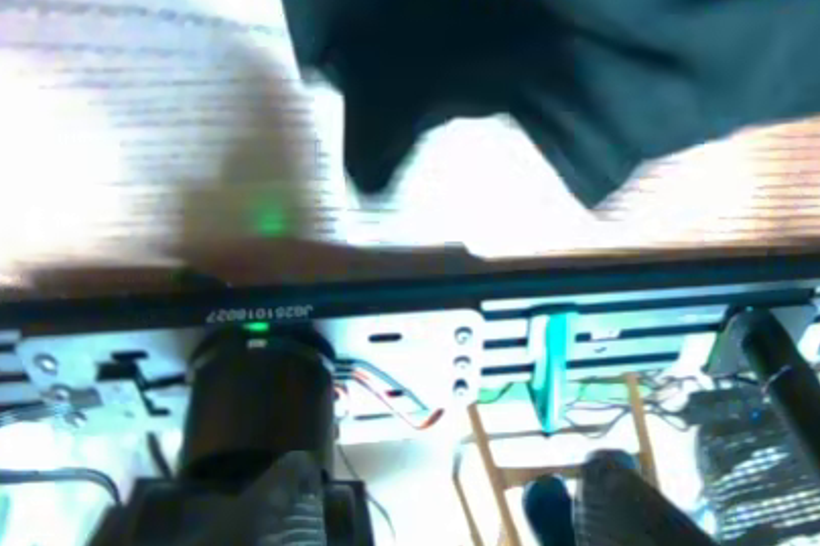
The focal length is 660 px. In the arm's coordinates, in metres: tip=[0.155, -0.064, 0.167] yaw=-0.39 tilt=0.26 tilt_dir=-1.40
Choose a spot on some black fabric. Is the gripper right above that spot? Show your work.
Black fabric: pixel (644, 15)
Going straight down, the gripper lands at: (379, 34)
Offset right in the image ~ 0.097 m
Offset up in the image ~ 0.003 m
Image right, in the arm's axes = (cos(yaw), sin(yaw)) = (cos(-0.39), sin(-0.39)) = (0.925, -0.380)
Image up, in the arm's axes = (-sin(yaw), cos(yaw)) = (0.380, 0.925)
Move = offset right * image right + offset up * image up = 0.097 * (0.925, -0.380) + 0.003 * (0.380, 0.925) = (0.091, -0.034) m
Target = tip + move = (0.155, -0.064) + (0.091, -0.034) = (0.246, -0.098) m
Distance to move = sqrt(0.091**2 + (-0.034)**2) = 0.097 m
Lined up (within 0.02 m)? 0.097 >= 0.02, so no
